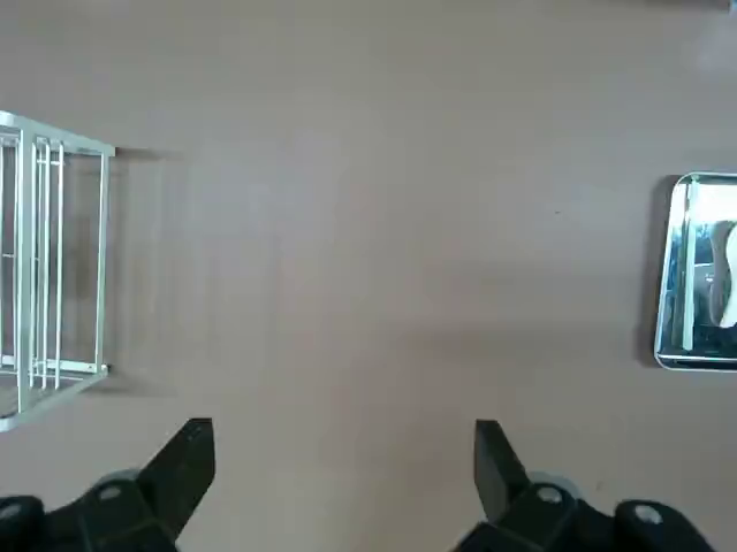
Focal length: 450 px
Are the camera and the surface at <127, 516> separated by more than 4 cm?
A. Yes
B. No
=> A
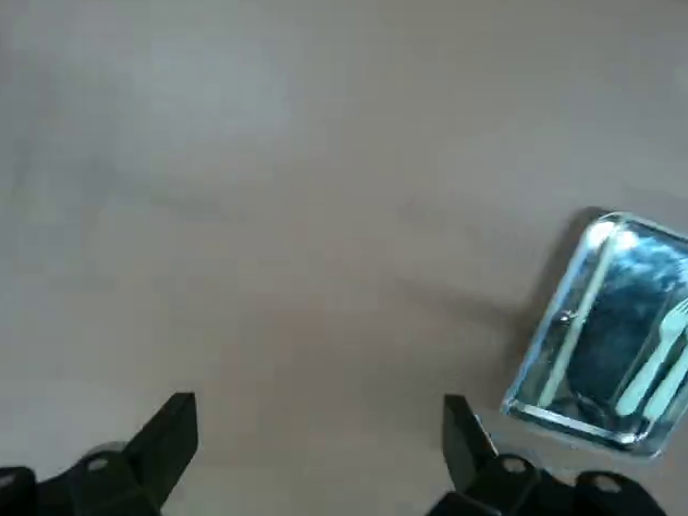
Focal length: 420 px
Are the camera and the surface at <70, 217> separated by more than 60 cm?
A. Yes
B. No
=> B
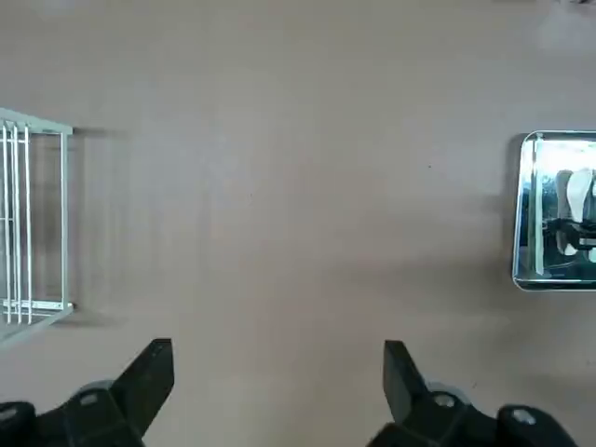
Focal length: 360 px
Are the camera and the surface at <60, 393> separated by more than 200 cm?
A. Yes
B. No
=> B
